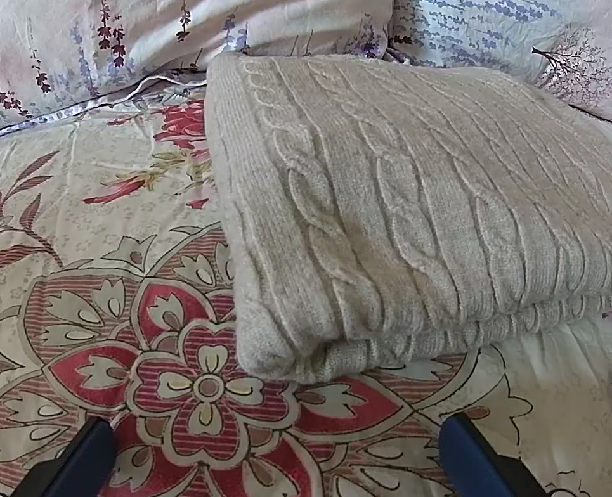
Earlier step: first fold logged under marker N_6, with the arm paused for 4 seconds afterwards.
How far off is pixel (460,310) from whoever took this picture? Use a full sentence. -> From the lens, pixel (460,310) is about 0.112 m away.
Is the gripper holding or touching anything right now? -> It doesn't appear to be holding anything; its two tips are apart with nothing gripped between them.
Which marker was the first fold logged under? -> N_6
How far off is the pillows seen at (128,0) from whoever took this picture? Use a full sentence. -> From the lens, the pillows seen at (128,0) are about 0.221 m away.
in the picture how much farther away pixel (19,118) is than pixel (197,312)
Use a full sentence. -> The range offset of pixel (19,118) beyond pixel (197,312) is 0.124 m.
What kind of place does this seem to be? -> On top of a bed
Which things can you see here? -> A folded cable-knit item, patterned bedding, pillows with a plant print, and two dark gripper tips.
How far from the camera would you say pixel (555,269) is? Use a full sentence. -> Along the camera's viewing axis, pixel (555,269) is 0.112 m out.
